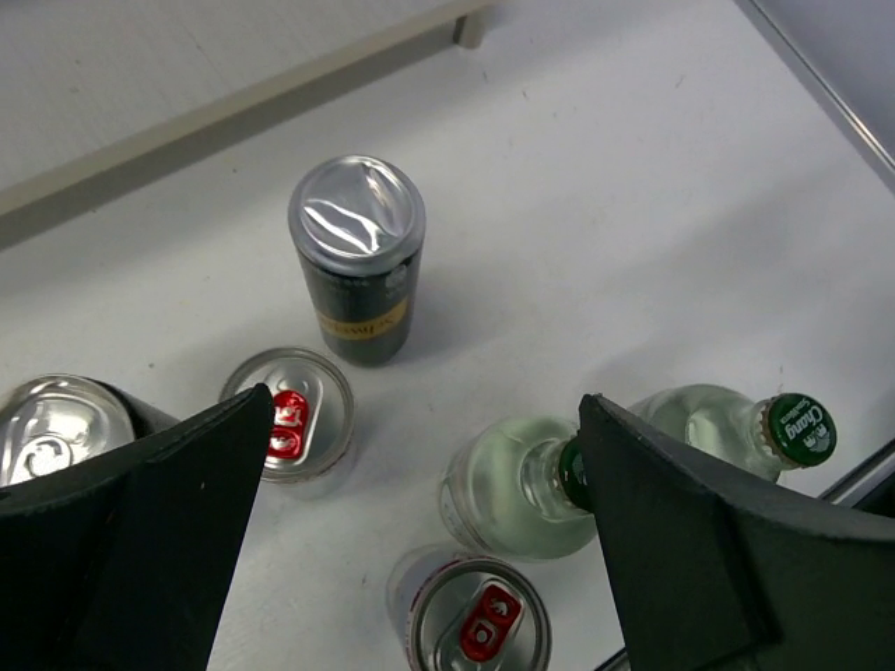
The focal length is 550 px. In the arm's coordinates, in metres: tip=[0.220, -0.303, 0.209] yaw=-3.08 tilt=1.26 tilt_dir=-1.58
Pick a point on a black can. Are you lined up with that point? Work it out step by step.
Black can: at (357, 259)
Spot straight below the gripper: (371, 484)
Offset right in the picture ≈ -0.021 m
Offset up in the picture ≈ 0.069 m
Picture right, in the arm's axes = (cos(yaw), sin(yaw)) = (cos(-3.08), sin(-3.08)) = (-0.998, -0.062)
Picture up, in the arm's axes = (-sin(yaw), cos(yaw)) = (0.062, -0.998)
Move = offset right × picture right + offset up × picture up = -0.021 × (-0.998, -0.062) + 0.069 × (0.062, -0.998) = (0.025, -0.068) m
Target = tip + move = (0.220, -0.303) + (0.025, -0.068) = (0.245, -0.371) m
Distance to move = √(0.025² + (-0.068)²) = 0.072 m
Lined up (within 0.02 m)? 0.072 ≥ 0.02, so no
